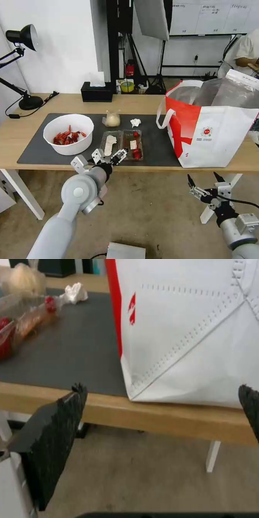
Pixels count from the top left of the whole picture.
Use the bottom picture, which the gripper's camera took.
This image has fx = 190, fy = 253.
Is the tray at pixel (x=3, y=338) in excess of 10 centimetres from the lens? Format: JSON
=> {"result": true}
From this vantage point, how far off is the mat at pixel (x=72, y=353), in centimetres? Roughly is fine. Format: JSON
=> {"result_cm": 30}
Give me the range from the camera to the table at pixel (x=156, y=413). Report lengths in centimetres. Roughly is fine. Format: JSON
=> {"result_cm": 20}
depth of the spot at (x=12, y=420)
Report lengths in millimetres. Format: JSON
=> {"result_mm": 1334}
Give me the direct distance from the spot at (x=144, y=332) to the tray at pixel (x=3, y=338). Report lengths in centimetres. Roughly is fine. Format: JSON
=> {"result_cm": 20}
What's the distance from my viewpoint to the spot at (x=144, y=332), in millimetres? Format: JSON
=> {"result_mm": 181}
